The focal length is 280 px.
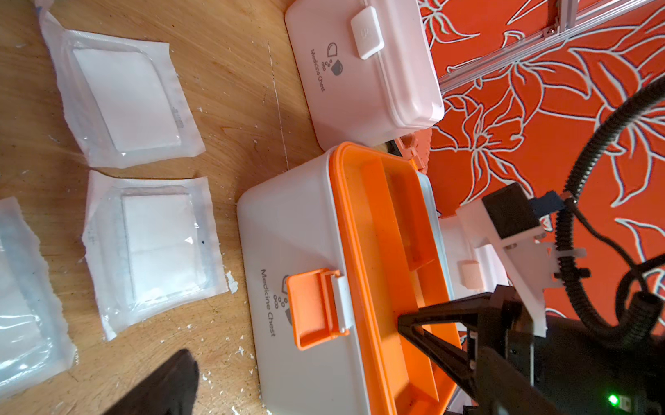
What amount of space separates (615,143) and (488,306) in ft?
2.25

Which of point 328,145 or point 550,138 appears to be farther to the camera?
point 550,138

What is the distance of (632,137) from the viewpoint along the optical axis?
23.16 inches

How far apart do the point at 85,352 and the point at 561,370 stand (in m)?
0.30

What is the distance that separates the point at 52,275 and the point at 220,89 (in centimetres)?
20.5

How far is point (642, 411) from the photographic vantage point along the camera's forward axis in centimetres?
14.9

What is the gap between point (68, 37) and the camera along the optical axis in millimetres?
197

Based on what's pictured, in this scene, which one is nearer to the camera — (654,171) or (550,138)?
(654,171)

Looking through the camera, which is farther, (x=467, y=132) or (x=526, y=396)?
(x=467, y=132)

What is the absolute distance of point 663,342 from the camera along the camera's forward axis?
0.15 meters

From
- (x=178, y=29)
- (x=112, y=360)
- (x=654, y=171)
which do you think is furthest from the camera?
(x=654, y=171)

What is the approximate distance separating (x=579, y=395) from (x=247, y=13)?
1.511ft

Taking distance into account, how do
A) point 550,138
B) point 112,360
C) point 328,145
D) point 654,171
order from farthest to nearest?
1. point 550,138
2. point 654,171
3. point 328,145
4. point 112,360

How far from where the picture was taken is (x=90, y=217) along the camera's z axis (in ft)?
0.55

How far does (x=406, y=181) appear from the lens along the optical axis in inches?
12.95

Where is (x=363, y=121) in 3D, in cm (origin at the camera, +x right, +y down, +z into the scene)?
(4.0, -10.5, 35.6)

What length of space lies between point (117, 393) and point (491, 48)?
0.96m

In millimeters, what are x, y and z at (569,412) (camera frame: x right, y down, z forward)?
(144, 117, 165)

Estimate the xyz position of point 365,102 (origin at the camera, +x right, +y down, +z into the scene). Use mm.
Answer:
(43, -125, 348)

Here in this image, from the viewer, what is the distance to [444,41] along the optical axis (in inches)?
27.75

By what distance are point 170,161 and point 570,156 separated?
2.717ft

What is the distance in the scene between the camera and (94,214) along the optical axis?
17.3cm

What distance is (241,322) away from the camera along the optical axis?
262mm
